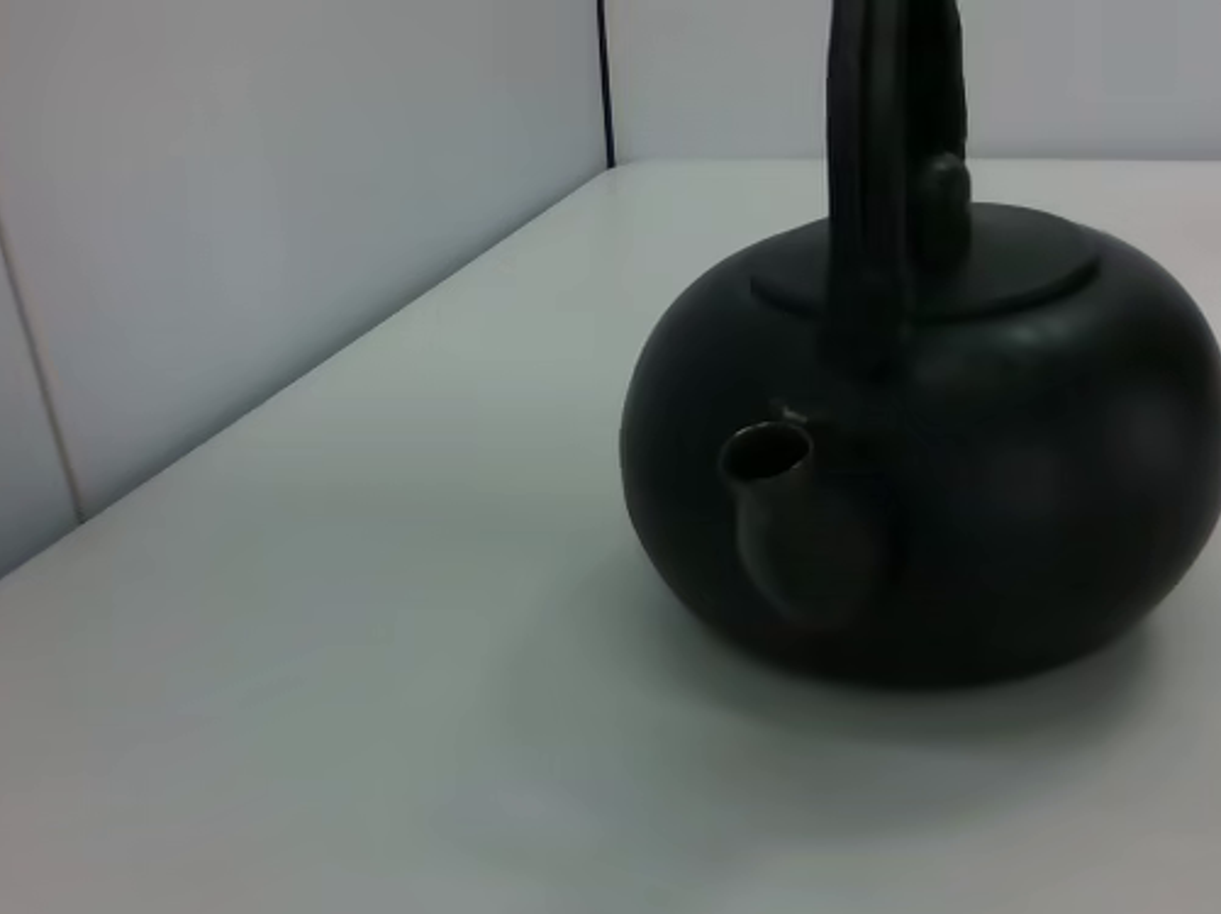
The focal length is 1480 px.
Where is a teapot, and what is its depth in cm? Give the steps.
Pixel: (966, 476)
Edges: (728, 260), (1213, 526)
Span in the image = sqrt((1213 - 728)**2 + (526 - 260)**2) = 553 px
Physical span ~ 11.6 cm
Depth = focal length * physical span / span in the image = 1480 * 11.6 / 553 = 31.0 cm
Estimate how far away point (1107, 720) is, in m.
0.321
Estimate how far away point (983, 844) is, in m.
0.292
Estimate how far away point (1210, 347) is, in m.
0.309
